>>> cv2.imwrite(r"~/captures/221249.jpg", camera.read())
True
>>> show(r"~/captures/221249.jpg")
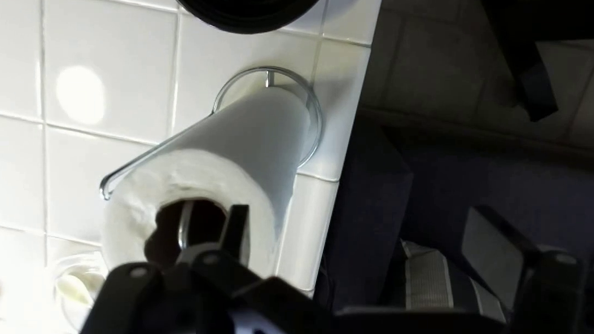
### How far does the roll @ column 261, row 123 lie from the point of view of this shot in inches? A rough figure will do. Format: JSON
{"estimate_in": 10}

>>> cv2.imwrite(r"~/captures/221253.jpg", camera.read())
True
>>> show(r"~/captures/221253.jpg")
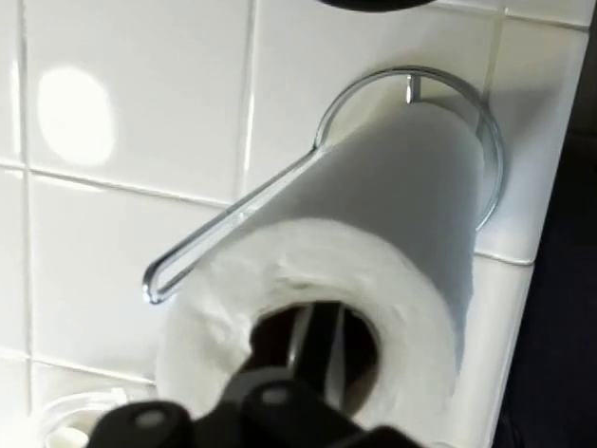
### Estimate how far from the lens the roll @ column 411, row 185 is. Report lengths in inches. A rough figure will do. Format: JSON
{"estimate_in": 9}

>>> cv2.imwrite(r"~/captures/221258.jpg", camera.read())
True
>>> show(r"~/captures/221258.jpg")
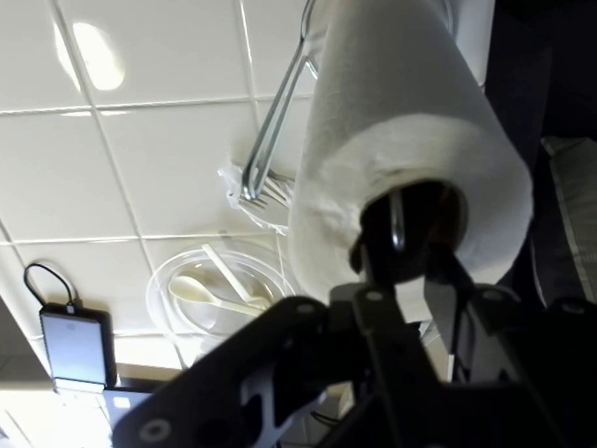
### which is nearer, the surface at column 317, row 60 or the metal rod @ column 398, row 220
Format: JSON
{"estimate": "metal rod @ column 398, row 220"}

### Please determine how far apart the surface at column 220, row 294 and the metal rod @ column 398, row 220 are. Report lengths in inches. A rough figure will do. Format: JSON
{"estimate_in": 17}

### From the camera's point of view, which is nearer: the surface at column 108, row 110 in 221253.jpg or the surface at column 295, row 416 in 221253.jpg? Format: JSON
{"estimate": "surface at column 295, row 416 in 221253.jpg"}

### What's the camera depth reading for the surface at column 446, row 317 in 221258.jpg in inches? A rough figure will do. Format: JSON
{"estimate_in": 6}

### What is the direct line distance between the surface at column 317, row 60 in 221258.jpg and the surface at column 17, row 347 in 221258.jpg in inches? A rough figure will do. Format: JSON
{"estimate_in": 27}

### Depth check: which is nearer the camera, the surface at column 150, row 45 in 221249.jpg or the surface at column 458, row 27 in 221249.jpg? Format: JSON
{"estimate": "surface at column 150, row 45 in 221249.jpg"}

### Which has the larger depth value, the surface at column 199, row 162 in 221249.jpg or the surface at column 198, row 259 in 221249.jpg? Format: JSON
{"estimate": "surface at column 199, row 162 in 221249.jpg"}

